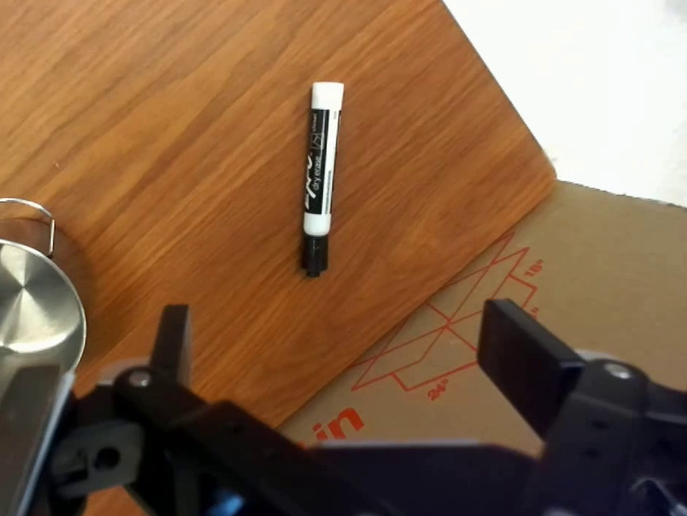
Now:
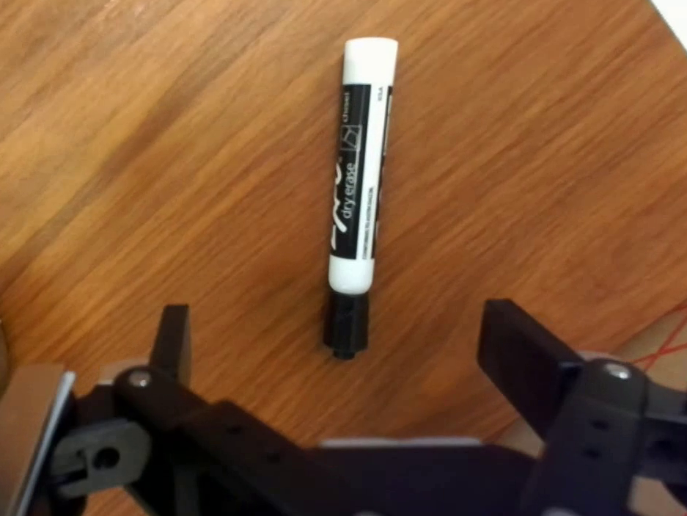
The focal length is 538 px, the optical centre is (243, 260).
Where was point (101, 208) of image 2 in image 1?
[158, 186]
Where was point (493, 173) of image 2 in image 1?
[397, 160]
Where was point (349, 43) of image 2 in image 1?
[315, 84]
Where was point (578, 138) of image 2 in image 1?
[444, 138]
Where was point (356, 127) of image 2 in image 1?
[320, 134]
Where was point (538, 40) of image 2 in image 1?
[421, 81]
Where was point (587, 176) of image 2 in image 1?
[450, 161]
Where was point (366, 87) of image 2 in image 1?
[326, 111]
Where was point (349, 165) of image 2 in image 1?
[316, 157]
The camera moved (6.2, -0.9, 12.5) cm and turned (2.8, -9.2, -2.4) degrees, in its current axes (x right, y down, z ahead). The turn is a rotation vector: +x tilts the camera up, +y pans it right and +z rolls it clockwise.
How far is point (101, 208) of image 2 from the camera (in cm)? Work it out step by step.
Match in image 1: (158, 186)
Lens distortion: small
Without the rotation = (158, 186) rotated by (-2.8, 9.2, 2.4) degrees = (248, 212)
Parallax in x = 248 - 101 = 147 px
Pixels from centre = 248 - 243 = 5 px
Depth = (focal length · move right - pixels from centre · move ahead) / parallax = (538 · 6.2 - 5 · 12.5) / 147 = (3335.6 - 62.5) / 147 = 3273.1 / 147 = 22.3 cm
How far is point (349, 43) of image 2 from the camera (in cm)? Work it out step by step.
Match in image 1: (315, 84)
Lens distortion: small
Without the rotation = (315, 84) rotated by (-2.8, 9.2, 2.4) degrees = (411, 112)
Parallax in y = 112 - 43 = 69 px
Pixels from centre = 112 - 260 = -148 px
Depth = (focal length · move down - pixels from centre · move ahead) / parallax = (538 · (-0.9) - (-148) · 12.5) / 69 = (-484.2 - (-1850)) / 69 = 1365.8 / 69 = 19.8 cm
